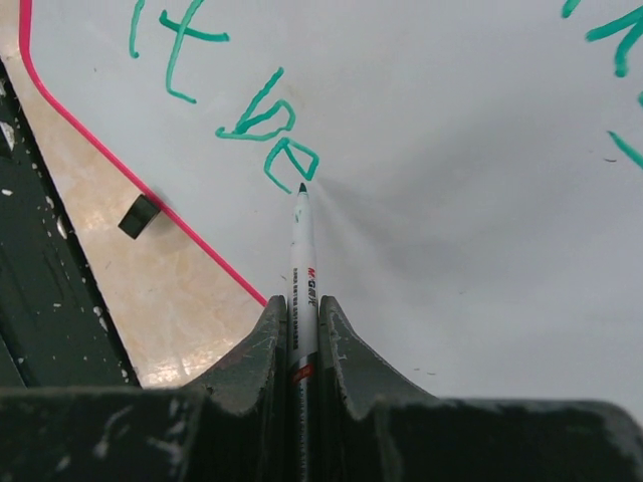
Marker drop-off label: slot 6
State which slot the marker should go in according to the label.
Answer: The marker should go in slot 6.
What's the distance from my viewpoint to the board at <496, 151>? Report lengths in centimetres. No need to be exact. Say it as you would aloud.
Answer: fourteen centimetres
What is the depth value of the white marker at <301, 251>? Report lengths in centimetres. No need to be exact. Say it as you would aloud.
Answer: fifteen centimetres
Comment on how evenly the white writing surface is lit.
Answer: It is lit softly but not quite evenly, with a faint shadow spreading out to the right of the pen tip.
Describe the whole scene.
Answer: A dark gripper holds a white marker with its tip pointing at a white board with a pink edge. Green handwritten strokes run across the board, and a beige surface and a dark, paint-speckled object show at the left.
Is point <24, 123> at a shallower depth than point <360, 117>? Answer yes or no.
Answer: no
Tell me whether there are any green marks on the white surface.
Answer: Yes, there are several green handwritten strokes on it.
